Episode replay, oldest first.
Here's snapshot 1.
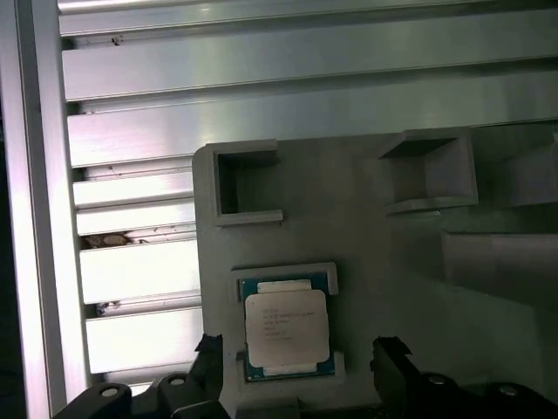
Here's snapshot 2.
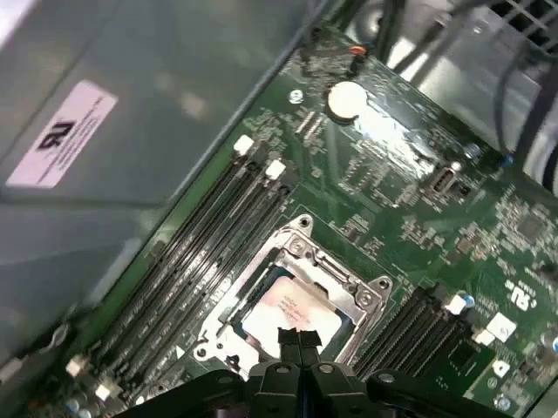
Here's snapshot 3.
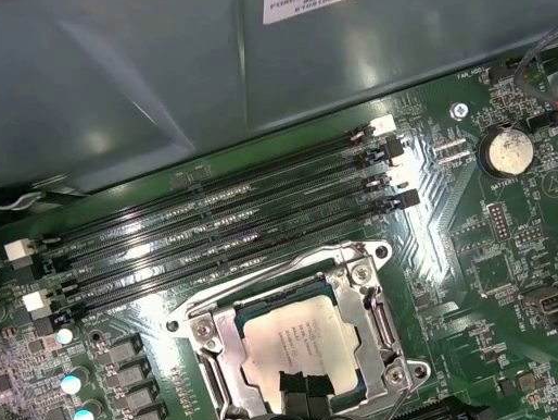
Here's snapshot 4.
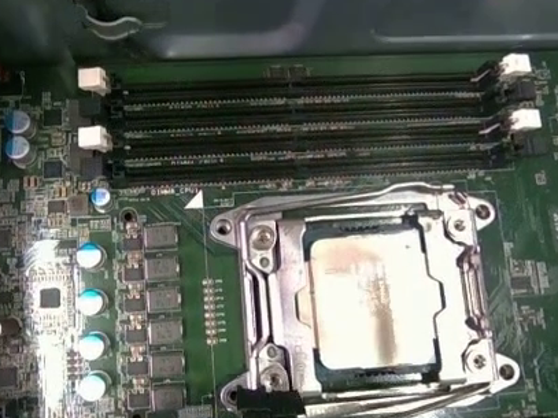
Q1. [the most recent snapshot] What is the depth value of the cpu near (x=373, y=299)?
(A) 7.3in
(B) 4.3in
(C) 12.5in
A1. A

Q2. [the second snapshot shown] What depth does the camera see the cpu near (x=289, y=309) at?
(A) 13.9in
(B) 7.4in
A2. B

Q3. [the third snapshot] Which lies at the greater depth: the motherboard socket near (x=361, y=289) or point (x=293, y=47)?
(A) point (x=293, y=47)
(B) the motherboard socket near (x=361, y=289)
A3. B

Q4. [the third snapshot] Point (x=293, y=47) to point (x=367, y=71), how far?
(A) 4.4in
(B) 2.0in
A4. B

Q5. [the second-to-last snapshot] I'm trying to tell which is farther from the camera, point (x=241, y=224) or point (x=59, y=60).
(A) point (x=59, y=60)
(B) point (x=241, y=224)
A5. B

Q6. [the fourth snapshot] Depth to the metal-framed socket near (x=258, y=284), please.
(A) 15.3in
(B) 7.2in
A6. B

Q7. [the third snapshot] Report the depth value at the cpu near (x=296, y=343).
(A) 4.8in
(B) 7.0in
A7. B

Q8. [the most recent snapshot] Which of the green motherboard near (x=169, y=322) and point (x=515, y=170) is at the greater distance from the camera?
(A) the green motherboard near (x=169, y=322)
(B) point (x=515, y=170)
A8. B

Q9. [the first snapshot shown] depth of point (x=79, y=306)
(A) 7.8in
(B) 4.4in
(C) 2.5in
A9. A

